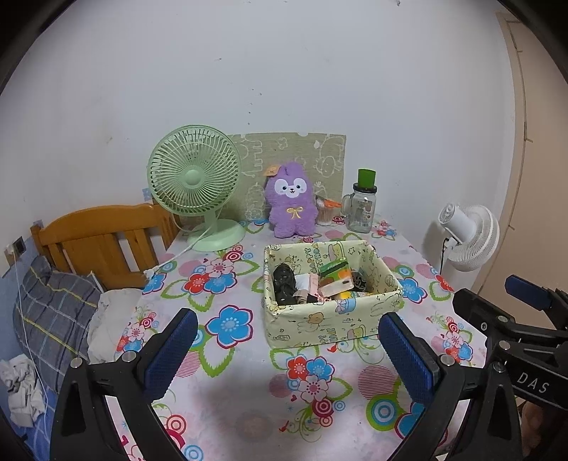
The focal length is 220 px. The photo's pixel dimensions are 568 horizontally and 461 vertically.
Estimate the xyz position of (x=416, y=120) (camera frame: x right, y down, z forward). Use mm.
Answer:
(472, -463, 588)

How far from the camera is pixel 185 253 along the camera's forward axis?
0.548 m

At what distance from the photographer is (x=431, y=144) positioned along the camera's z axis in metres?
0.638

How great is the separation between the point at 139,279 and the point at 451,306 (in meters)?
1.039

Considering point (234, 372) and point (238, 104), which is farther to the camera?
point (238, 104)

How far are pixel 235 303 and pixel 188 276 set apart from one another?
15.3 cm

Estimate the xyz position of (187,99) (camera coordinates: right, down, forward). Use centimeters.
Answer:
(-29.6, -44.8, 49.4)

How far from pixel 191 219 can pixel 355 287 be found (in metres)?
0.582

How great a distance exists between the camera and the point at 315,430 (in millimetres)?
198

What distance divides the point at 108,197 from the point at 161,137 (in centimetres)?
31.3

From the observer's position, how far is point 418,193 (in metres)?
0.741

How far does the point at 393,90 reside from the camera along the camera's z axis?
1.738ft

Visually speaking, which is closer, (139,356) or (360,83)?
(139,356)

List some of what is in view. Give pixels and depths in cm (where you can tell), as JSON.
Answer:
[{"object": "green printed board", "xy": [319, 152], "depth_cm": 63.7}, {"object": "table", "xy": [248, 400], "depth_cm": 23.7}, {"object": "glass jar", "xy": [363, 205]}, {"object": "wooden headboard", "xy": [95, 237]}]

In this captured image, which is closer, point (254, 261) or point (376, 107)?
point (254, 261)

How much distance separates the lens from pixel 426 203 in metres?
0.766

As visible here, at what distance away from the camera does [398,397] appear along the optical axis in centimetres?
22.2

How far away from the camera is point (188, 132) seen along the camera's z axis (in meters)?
0.374
